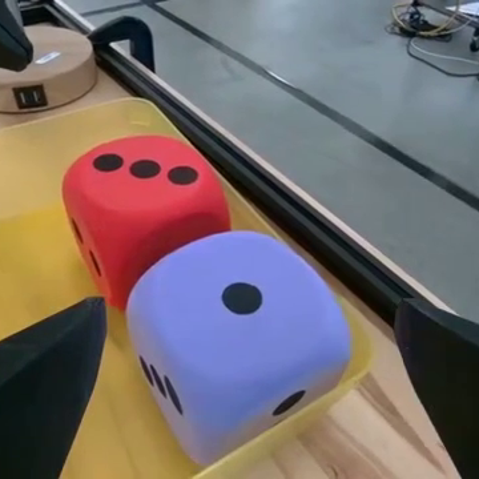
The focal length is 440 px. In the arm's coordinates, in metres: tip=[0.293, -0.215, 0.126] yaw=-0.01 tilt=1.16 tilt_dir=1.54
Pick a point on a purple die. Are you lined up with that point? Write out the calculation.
Purple die: pixel (238, 334)
Spot straight below the gripper: (234, 437)
Offset right in the image ≈ 0.002 m
Offset up in the image ≈ 0.033 m
Image right, in the arm's axes = (cos(yaw), sin(yaw)) = (cos(-0.01), sin(-0.01)) = (1.000, -0.010)
Image up, in the arm's axes = (-sin(yaw), cos(yaw)) = (0.010, 1.000)
Move = offset right × image right + offset up × image up = 0.002 × (1.000, -0.010) + 0.033 × (0.010, 1.000) = (0.002, 0.033) m
Goal = tip + move = (0.293, -0.215) + (0.002, 0.033) = (0.295, -0.182) m
Length of the move = √(0.002² + 0.033²) = 0.033 m
Lined up (within 0.02 m)? 0.033 ≥ 0.02, so no
